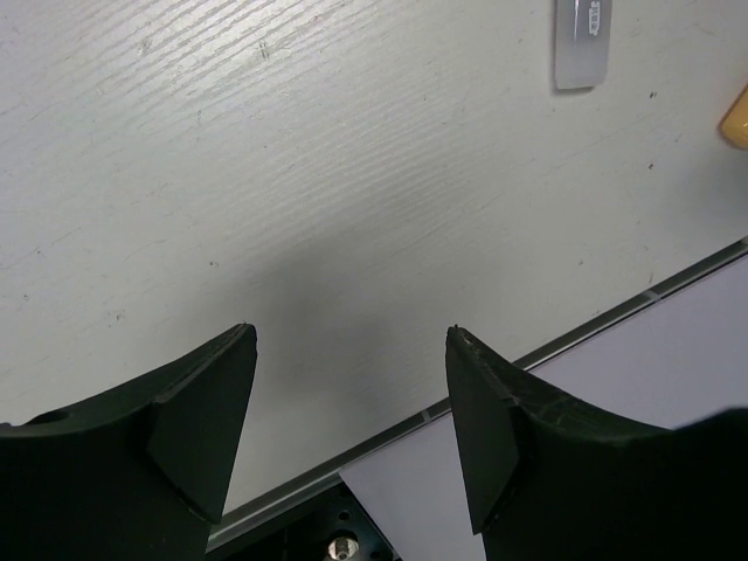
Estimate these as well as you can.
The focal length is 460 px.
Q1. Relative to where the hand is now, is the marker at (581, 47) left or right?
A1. Right

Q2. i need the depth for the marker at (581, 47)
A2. Around 20.2 cm

